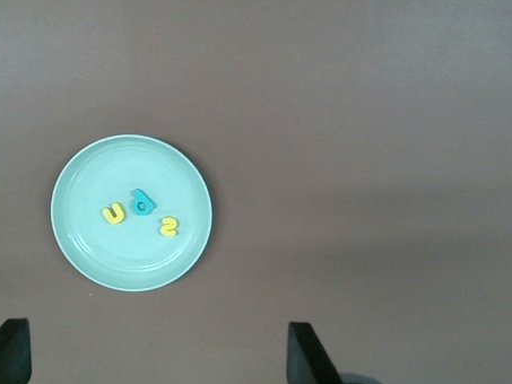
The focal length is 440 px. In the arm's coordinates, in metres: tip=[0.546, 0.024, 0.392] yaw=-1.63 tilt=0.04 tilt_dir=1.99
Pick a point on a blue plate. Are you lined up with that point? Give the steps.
Blue plate: pixel (127, 255)
Spot straight below the gripper: (189, 180)
Offset right in the image: about -0.082 m
Offset up in the image: about -0.101 m
Image right, in the arm's axes = (cos(yaw), sin(yaw)) = (cos(-1.63), sin(-1.63)) = (-0.059, -0.998)
Image up, in the arm's axes = (-sin(yaw), cos(yaw)) = (0.998, -0.059)
Move = offset right * image right + offset up * image up = -0.082 * (-0.059, -0.998) + (-0.101) * (0.998, -0.059) = (-0.096, 0.088) m
New position = tip + move = (0.546, 0.024) + (-0.096, 0.088) = (0.450, 0.112) m
Distance to move = sqrt((-0.096)^2 + 0.088^2) = 0.130 m
Lined up (within 0.02 m)? 0.130 >= 0.02, so no
